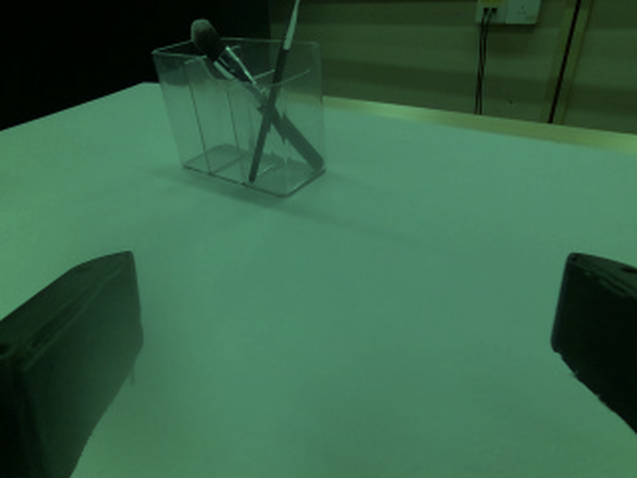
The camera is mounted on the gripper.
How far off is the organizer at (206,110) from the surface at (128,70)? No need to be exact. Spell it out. eighty-three centimetres
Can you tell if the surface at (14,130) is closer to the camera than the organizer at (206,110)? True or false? false
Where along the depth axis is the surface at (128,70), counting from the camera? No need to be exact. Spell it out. one hundred one centimetres
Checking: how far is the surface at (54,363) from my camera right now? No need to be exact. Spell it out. six centimetres
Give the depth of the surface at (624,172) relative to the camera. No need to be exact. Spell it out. thirty-two centimetres
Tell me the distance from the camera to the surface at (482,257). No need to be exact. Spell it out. twenty-five centimetres
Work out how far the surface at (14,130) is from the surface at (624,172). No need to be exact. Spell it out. sixty-four centimetres
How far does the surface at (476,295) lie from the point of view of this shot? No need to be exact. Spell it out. twenty-three centimetres
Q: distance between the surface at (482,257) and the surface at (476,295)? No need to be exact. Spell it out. three centimetres
